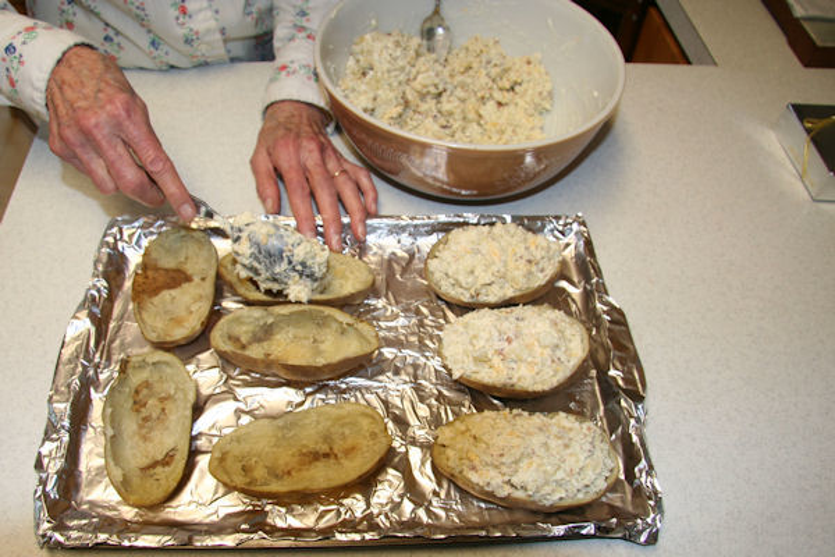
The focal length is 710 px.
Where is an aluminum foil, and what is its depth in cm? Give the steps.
Location: (380, 387)
Endpoints: (46, 426), (642, 398)
Size in the image = sqrt((642 - 46)^2 + (426 - 398)^2) = 597 px
True size: about 42.0 cm
Distance from the camera = focal length * true size / size in the image = 710 * 42.0 / 597 = 49.9 cm
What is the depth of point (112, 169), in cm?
53.7
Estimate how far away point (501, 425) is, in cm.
47.9
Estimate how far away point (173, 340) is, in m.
0.513
